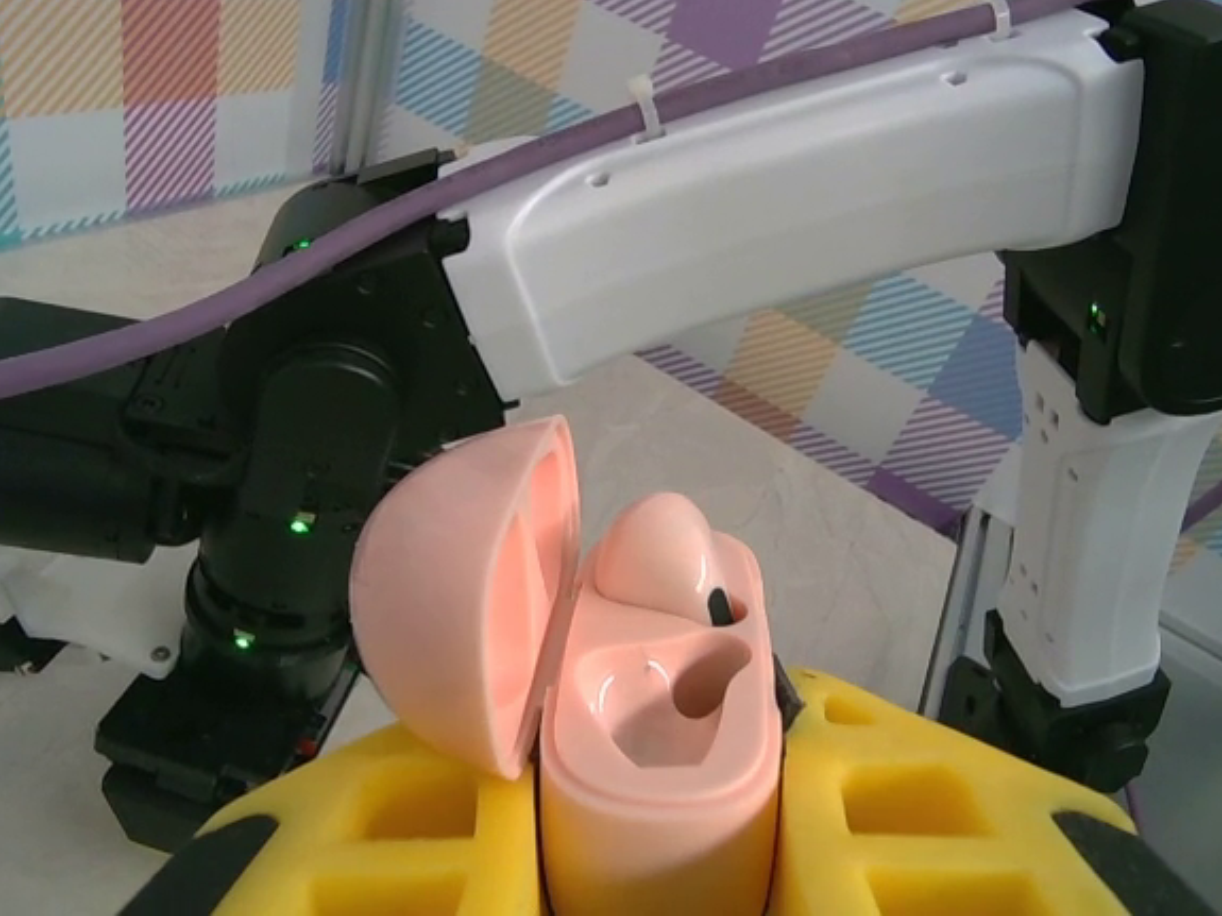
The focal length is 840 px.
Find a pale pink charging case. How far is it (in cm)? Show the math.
Location: (657, 747)
Edges: (433, 459), (768, 876)
Span in pixels = √((768 - 433)² + (876 - 459)²) = 535 px
True span ≈ 4.7 cm
Distance = focal length · true span / span in pixels = 840 · 4.7 / 535 = 7.4 cm
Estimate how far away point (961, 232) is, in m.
0.23
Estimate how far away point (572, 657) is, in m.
0.08
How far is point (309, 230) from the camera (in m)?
0.22
